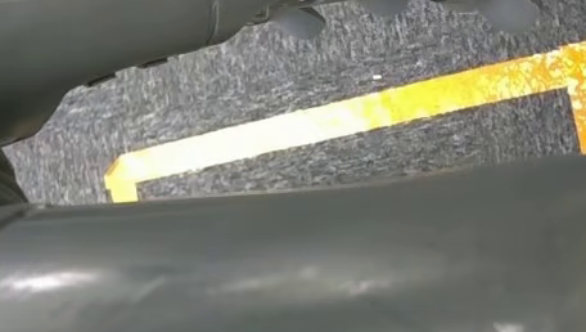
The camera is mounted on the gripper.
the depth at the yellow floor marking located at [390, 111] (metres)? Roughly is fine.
About 0.66 m.
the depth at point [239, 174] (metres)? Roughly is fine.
About 0.74 m.
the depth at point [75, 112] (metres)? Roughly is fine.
About 0.83 m.
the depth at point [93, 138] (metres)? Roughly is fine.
About 0.82 m.
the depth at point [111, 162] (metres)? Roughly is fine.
About 0.81 m.
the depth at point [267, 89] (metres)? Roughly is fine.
About 0.72 m.
